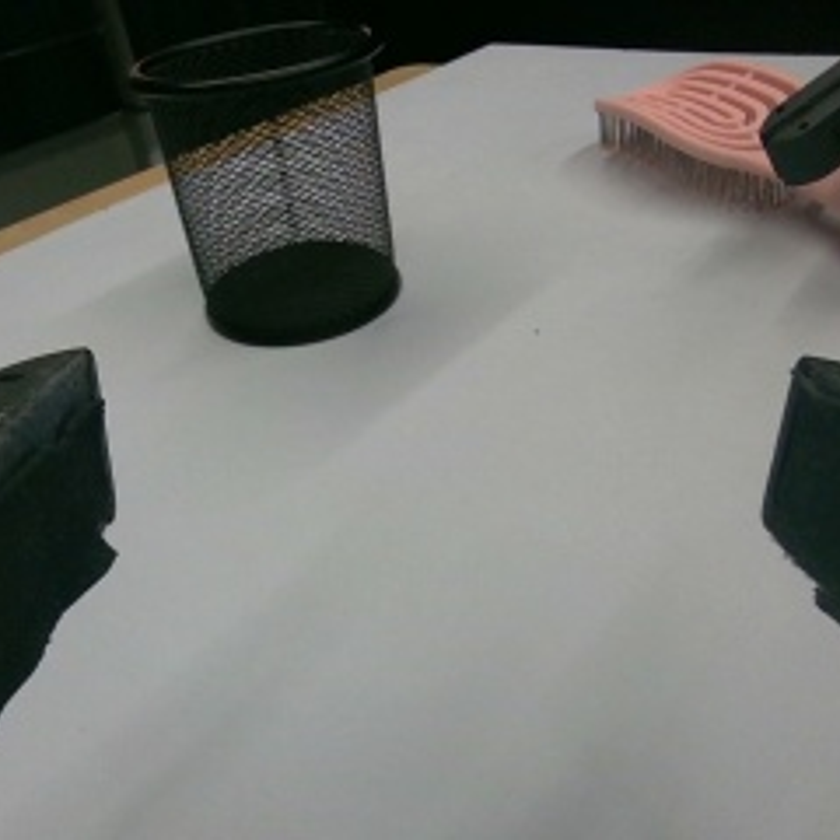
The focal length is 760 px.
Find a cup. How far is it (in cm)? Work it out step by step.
Pixel: (281, 187)
Opposite edges: (175, 202), (382, 168)
Span in the image = sqrt((382 - 175)^2 + (202 - 168)^2) = 210 px
Actual span: about 7.7 cm
Distance from the camera = focal length * actual span / span in the image = 760 * 7.7 / 210 = 27.9 cm
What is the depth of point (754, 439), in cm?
22.1
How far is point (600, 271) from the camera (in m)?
0.315
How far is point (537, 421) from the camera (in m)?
0.240
